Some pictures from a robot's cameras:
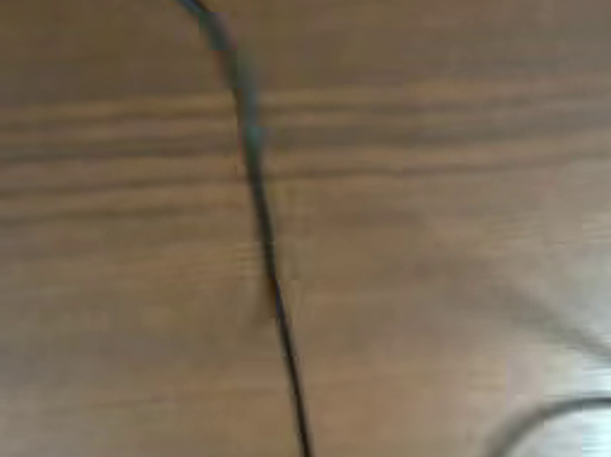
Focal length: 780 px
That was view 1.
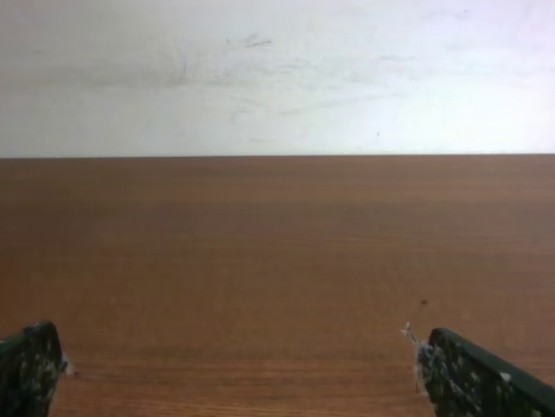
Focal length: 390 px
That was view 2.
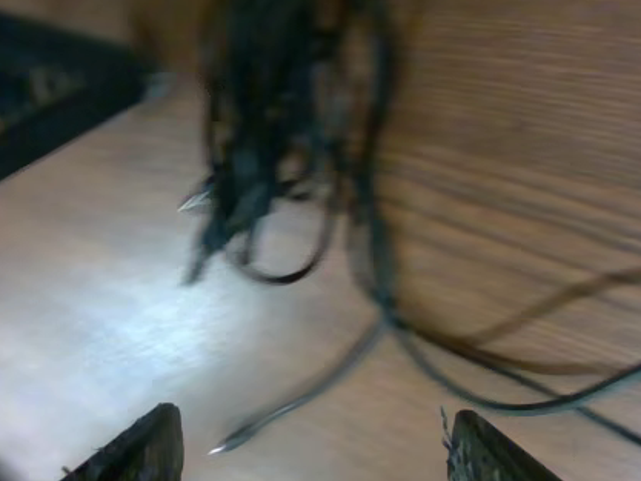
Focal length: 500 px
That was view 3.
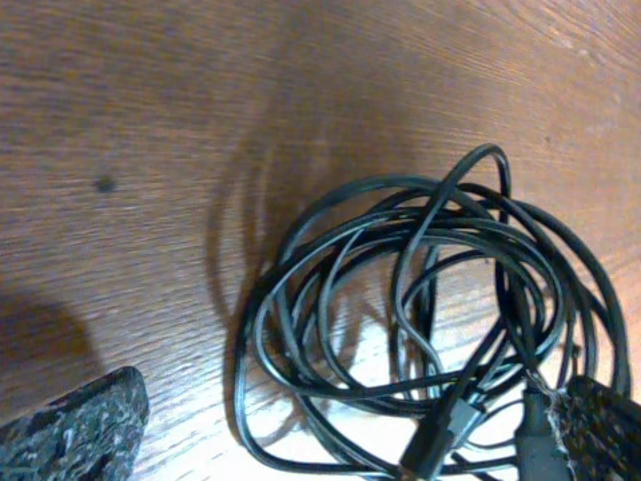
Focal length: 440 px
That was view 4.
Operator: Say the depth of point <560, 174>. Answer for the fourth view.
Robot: ~255 millimetres
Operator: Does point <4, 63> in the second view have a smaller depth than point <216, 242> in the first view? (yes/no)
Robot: No
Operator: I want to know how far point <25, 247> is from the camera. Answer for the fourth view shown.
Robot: ~94 millimetres
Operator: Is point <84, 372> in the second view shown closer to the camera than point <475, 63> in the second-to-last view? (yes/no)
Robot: No
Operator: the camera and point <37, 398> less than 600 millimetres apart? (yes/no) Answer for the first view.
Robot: Yes
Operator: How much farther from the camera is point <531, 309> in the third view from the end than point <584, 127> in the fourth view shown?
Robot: 64 millimetres
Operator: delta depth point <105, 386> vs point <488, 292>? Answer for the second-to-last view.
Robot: ~131 millimetres
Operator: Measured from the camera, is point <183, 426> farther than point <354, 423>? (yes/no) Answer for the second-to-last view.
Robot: Yes
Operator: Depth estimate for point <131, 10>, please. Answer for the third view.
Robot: ~253 millimetres
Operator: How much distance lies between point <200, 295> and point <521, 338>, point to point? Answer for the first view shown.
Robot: ~110 millimetres
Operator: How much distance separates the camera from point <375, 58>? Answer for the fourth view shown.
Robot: ~147 millimetres
